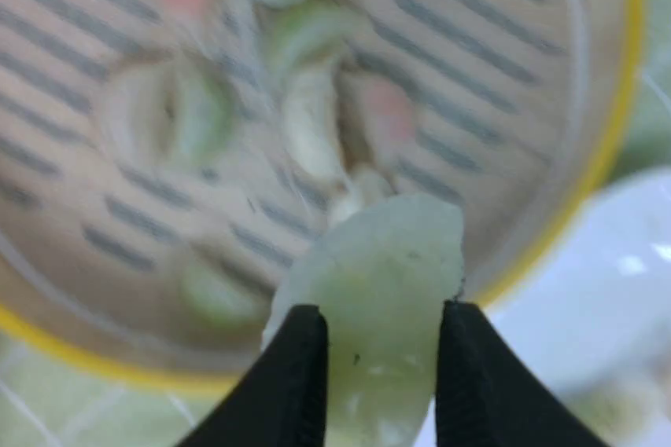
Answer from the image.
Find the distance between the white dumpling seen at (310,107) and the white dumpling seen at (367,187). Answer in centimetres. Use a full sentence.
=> The 3D distance between the white dumpling seen at (310,107) and the white dumpling seen at (367,187) comes to 3.5 cm.
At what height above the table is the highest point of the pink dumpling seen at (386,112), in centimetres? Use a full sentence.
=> The top of the pink dumpling seen at (386,112) is 4.9 cm above the table.
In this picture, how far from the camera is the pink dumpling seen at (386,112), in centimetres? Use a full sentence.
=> In this image, the depth of the pink dumpling seen at (386,112) is roughly 25.0 cm.
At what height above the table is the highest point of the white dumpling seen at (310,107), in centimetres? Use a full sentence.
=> The top of the white dumpling seen at (310,107) is 5.0 cm above the table.
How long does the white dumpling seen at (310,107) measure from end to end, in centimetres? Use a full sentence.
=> Measured end to end, the white dumpling seen at (310,107) is approximately 4.2 cm.
